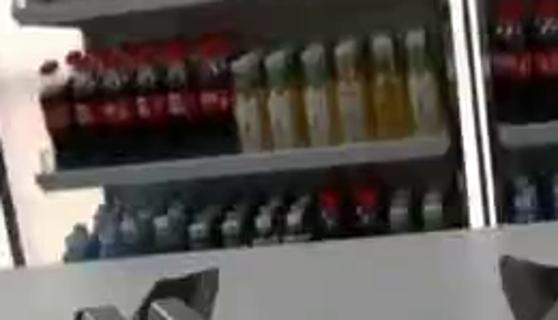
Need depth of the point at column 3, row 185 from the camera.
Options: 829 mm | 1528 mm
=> 1528 mm
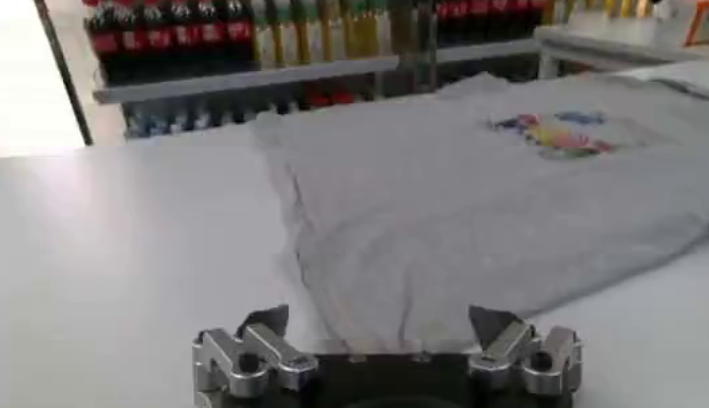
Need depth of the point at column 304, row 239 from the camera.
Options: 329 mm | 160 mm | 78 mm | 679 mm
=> 329 mm
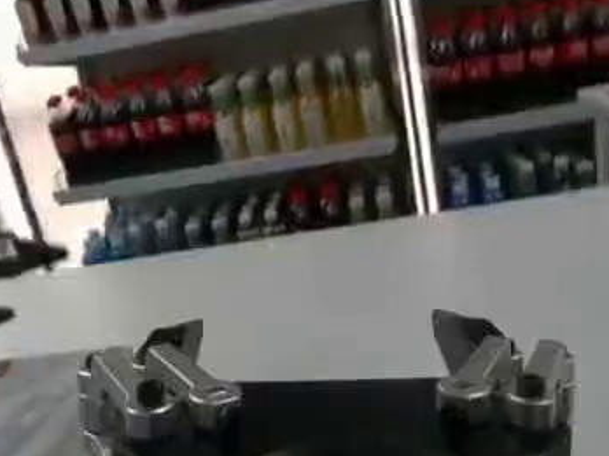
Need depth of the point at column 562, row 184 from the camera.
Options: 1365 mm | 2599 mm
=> 1365 mm
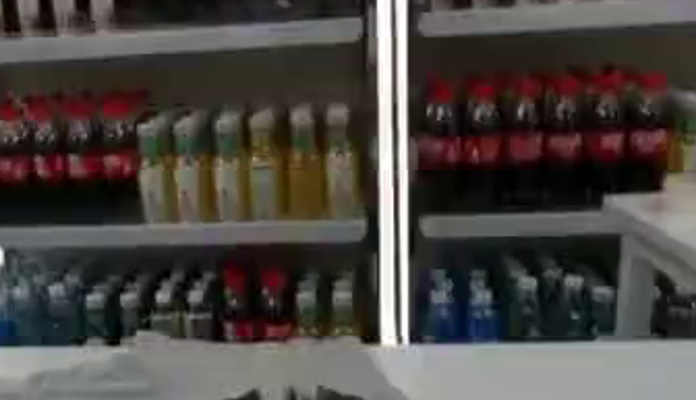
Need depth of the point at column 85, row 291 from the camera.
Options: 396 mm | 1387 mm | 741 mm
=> 1387 mm
